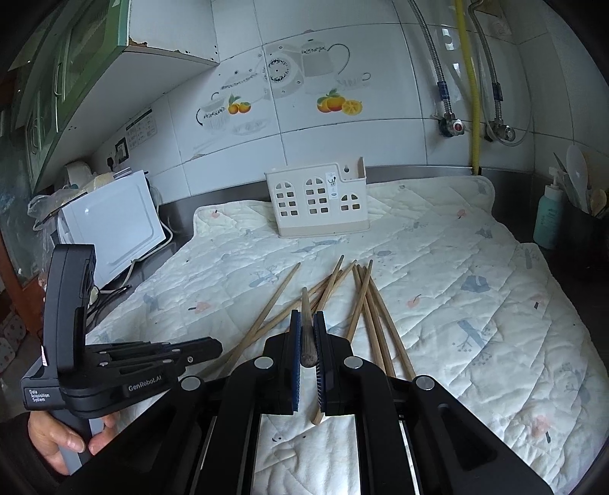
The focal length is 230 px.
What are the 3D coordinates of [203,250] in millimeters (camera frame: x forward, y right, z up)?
(521, -237, 21)

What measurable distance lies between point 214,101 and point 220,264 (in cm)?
43.3

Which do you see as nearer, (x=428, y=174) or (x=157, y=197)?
(x=428, y=174)

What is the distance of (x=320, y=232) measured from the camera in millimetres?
470

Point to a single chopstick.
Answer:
(307, 335)

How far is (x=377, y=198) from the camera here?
48.7cm

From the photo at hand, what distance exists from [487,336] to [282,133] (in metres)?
0.55

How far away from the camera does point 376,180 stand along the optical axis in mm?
488

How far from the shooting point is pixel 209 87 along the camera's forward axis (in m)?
0.46

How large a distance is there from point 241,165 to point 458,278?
21.60 inches

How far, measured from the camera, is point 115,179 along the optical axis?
471 mm

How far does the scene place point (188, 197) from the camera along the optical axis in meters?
0.65

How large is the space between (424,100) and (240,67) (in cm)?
44.4

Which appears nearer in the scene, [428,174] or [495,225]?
[495,225]

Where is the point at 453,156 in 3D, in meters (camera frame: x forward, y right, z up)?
(0.416, 0.340, 0.234)

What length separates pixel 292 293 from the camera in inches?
12.56

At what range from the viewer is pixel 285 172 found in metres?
0.42

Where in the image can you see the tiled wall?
(342, 114)

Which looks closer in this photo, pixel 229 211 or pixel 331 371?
pixel 331 371
